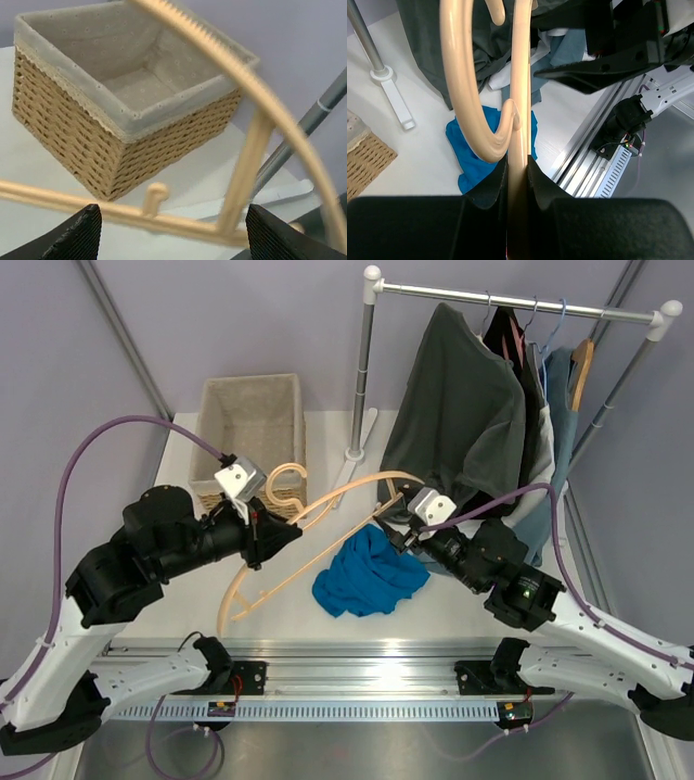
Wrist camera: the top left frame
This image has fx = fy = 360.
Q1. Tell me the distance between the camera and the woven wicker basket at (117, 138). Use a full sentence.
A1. Seen from the camera, the woven wicker basket at (117, 138) lies at a depth of 47.7 cm.

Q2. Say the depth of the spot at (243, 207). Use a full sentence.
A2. The spot at (243, 207) has a depth from the camera of 15.1 cm.

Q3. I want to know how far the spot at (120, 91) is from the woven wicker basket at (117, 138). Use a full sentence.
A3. In the real scene, the spot at (120, 91) and the woven wicker basket at (117, 138) are separated by 30.4 cm, point to point.

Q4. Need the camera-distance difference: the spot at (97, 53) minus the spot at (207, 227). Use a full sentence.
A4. The depth of the spot at (97, 53) exceeds that of the spot at (207, 227) by 53.0 cm.

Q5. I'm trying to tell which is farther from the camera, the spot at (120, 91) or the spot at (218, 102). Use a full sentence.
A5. Ranking the spot at (120, 91) and the spot at (218, 102) by depth, the farther comes out as the spot at (120, 91).

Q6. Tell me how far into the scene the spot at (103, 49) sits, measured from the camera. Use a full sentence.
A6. The spot at (103, 49) has a depth from the camera of 69.5 cm.

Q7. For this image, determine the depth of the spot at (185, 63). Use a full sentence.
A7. The spot at (185, 63) lies at roughly 78.4 cm from the camera.

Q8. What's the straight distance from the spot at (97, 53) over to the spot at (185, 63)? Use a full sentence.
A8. Going straight from the spot at (97, 53) to the spot at (185, 63) covers 19.2 cm.

